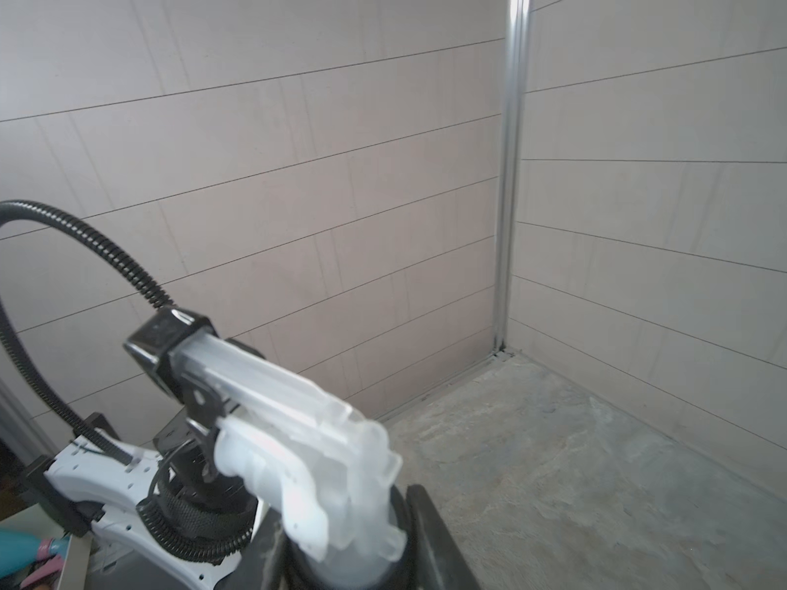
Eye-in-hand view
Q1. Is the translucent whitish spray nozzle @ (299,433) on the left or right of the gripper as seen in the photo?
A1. left

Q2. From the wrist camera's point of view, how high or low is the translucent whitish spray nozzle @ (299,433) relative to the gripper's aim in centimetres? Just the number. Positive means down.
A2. -2.1

